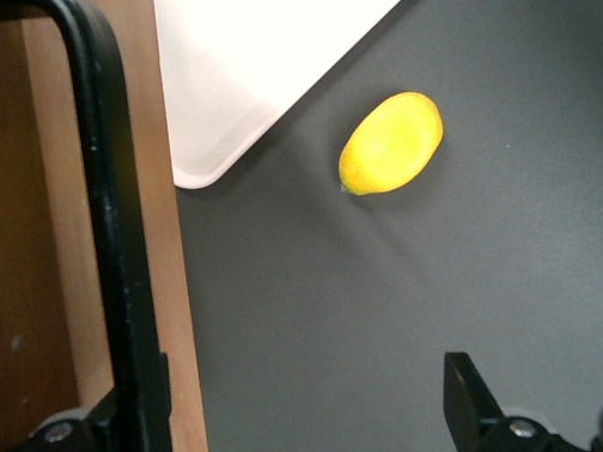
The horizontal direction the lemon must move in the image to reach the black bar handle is left.
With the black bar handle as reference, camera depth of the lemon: farther.
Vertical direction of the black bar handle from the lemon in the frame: down
